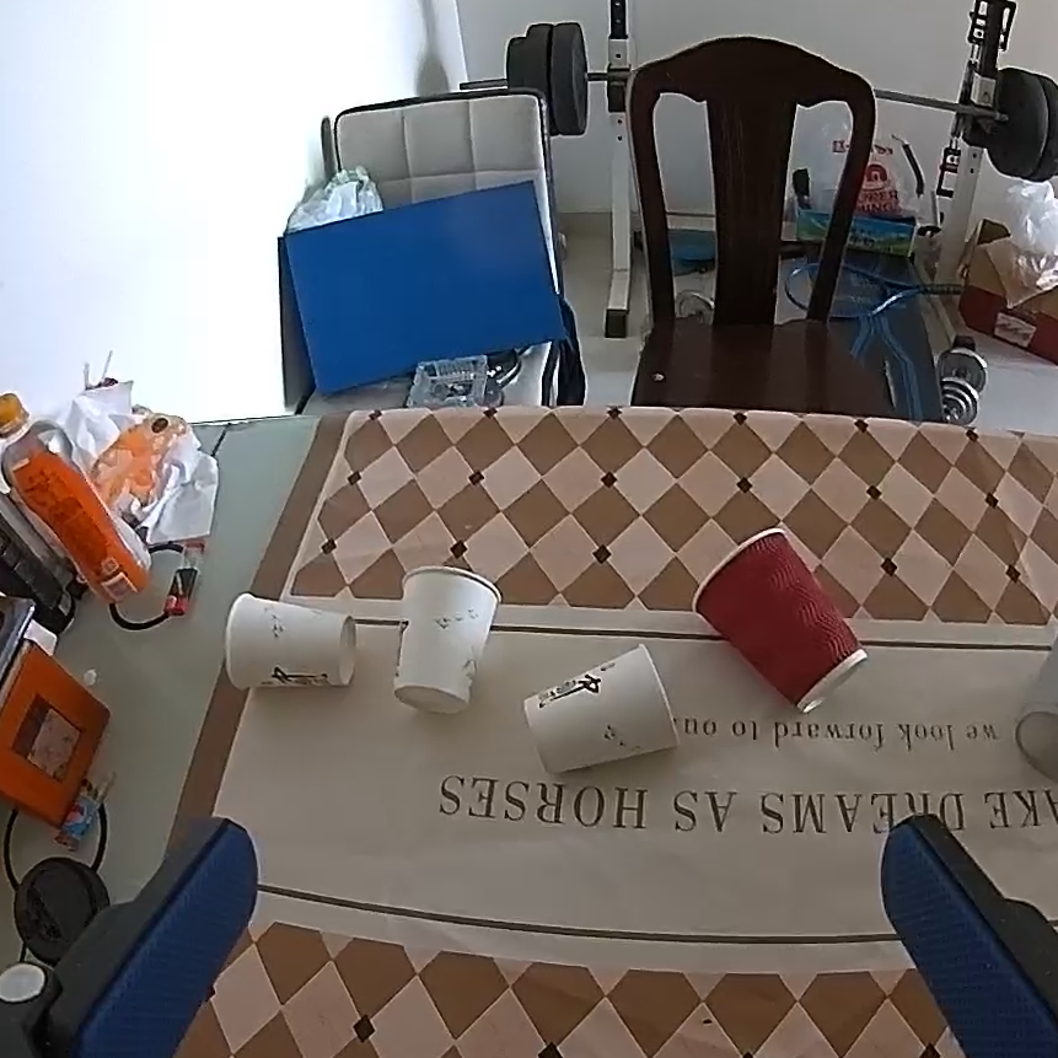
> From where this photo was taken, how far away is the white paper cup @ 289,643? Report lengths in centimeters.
It's 53.3 cm away.
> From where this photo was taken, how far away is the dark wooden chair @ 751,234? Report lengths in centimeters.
It's 120.0 cm away.
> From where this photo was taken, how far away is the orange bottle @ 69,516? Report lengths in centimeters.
It's 54.1 cm away.
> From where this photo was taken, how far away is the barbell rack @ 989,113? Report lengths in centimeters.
It's 147.0 cm away.
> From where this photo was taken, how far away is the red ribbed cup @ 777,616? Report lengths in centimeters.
It's 50.1 cm away.
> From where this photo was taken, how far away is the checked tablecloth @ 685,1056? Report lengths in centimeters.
It's 40.1 cm away.
